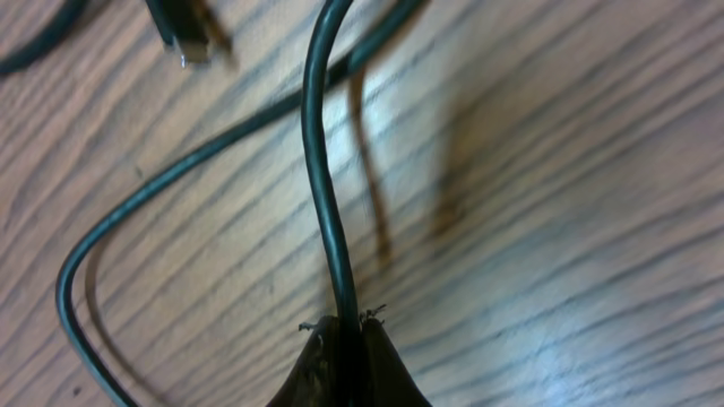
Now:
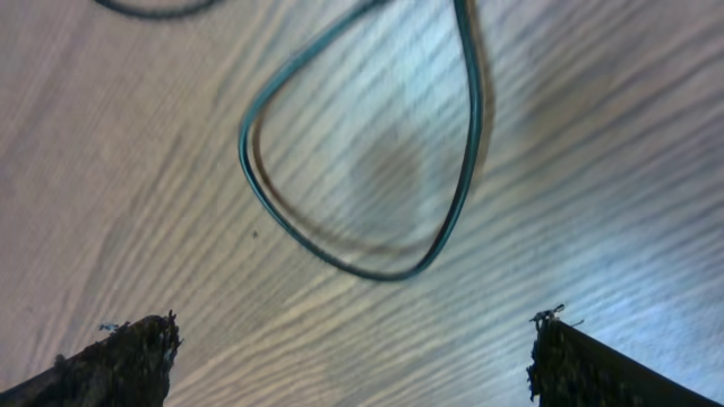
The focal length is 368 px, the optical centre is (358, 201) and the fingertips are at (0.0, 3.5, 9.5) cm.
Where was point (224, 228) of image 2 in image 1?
[31, 378]
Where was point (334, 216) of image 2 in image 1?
[187, 381]
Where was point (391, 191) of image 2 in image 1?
[266, 357]
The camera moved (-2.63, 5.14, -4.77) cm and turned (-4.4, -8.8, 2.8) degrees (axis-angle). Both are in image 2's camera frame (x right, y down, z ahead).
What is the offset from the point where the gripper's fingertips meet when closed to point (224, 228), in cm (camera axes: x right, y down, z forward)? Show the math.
Same point in image 1: (31, 378)
Lens distortion: small
With the camera's turn undone = (31, 378) rotated by (4.4, 8.8, -2.8) degrees = (135, 340)
Parallax in y = 340 - 228 = 112 px
Pixels from centre = 340 - 201 = 139 px
Depth = (focal length · move down - pixels from centre · move ahead) / parallax = (368 · 5.14 - 139 · (-4.77)) / 112 = (1891.52 - (-663.03)) / 112 = 2554.55 / 112 = 22.8 cm
Right of the camera = (x - centre x) · depth / focal length = (224 - 358) · 22.8 / 368 = -8.3 cm
Down from the camera = (y - centre y) · depth / focal length = (228 - 201) · 22.8 / 368 = 1.7 cm
From the fingertips = (right, down, depth) - fingertips = (-8.3, 1.7, 22.8) - (0.0, 3.5, 9.5) = (-8.3, -1.8, 13.3) cm
Between the fingers? no
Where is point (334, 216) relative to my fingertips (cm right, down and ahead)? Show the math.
Same point in image 1: (187, 381)
Lens distortion: small
With the camera's turn undone = (187, 381) rotated by (4.4, 8.8, -2.8) degrees = (263, 345)
Parallax in y = 345 - 216 = 129 px
Pixels from centre = 345 - 201 = 144 px
Depth = (focal length · move down - pixels from centre · move ahead) / parallax = (368 · 5.14 - 144 · (-4.77)) / 129 = (1891.52 - (-686.88)) / 129 = 2578.4 / 129 = 20.0 cm
Right of the camera = (x - centre x) · depth / focal length = (334 - 358) · 20.0 / 368 = -1.3 cm
Down from the camera = (y - centre y) · depth / focal length = (216 - 201) · 20.0 / 368 = 0.8 cm
From the fingertips = (right, down, depth) - fingertips = (-1.3, 0.8, 20.0) - (0.0, 3.5, 9.5) = (-1.3, -2.7, 10.5) cm
Between the fingers? no
